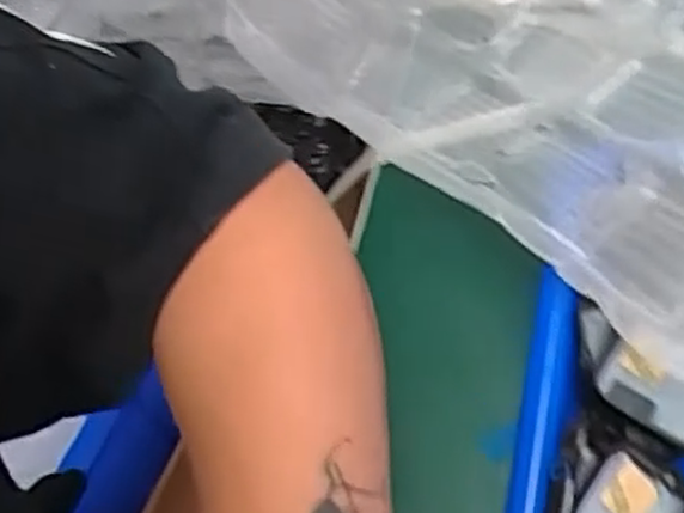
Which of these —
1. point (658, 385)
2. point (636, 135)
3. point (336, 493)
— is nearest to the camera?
point (336, 493)

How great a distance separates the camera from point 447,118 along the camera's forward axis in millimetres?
382

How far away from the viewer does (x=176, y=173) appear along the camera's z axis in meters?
0.300

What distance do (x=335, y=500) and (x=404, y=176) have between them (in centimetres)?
16.2

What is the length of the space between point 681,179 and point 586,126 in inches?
2.19

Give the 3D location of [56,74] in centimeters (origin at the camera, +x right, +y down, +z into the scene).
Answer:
(-8.8, -5.7, 29.2)

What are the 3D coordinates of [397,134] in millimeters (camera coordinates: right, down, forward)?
(24, -52, 382)

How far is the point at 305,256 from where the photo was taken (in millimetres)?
301

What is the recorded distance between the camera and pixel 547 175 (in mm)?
331

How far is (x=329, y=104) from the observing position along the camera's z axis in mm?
416

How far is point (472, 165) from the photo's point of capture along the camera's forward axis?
350mm

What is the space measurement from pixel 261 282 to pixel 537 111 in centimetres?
14.4

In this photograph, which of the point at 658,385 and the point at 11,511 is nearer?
the point at 658,385

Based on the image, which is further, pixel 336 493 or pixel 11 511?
pixel 11 511

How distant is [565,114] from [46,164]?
193mm

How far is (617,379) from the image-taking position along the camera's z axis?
284 millimetres

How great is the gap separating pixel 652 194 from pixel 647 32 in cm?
9.1

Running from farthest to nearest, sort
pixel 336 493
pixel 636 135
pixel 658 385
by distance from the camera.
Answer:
pixel 636 135
pixel 658 385
pixel 336 493

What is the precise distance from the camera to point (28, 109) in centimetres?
28.6

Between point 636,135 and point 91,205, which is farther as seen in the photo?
point 636,135

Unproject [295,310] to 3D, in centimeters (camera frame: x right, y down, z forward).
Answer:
(-1.4, 1.7, 28.2)

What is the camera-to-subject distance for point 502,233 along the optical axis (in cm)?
31.6

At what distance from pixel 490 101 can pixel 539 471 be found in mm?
175
